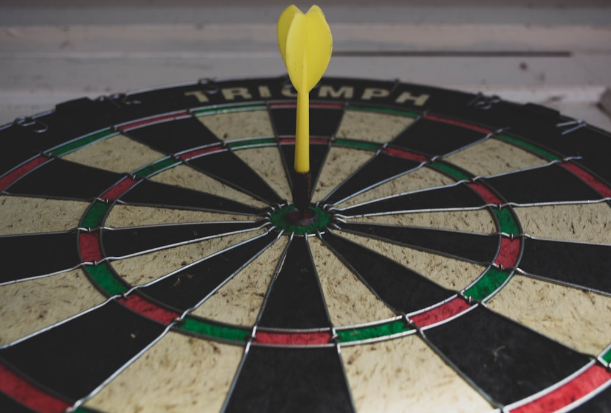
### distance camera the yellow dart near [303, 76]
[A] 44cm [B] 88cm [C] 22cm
A

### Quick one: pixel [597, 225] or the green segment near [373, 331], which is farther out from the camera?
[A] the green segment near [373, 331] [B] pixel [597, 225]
B

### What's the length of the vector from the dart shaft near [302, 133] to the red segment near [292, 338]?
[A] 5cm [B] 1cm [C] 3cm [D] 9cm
D

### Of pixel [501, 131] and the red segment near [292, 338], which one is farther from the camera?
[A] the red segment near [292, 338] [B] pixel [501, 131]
B

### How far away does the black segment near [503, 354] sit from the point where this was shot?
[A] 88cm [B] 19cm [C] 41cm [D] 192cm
C

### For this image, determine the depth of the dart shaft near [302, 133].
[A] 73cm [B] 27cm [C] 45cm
C

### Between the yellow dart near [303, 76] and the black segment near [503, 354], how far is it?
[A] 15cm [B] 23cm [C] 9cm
A

